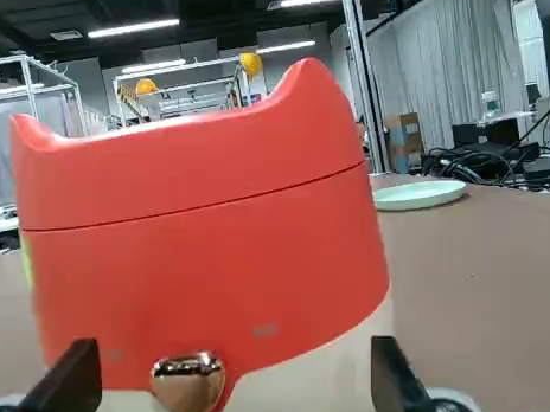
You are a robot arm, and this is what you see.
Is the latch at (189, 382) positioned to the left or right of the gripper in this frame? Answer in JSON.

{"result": "left"}

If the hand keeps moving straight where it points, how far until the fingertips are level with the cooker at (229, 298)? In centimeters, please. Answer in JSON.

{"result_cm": 0.6}

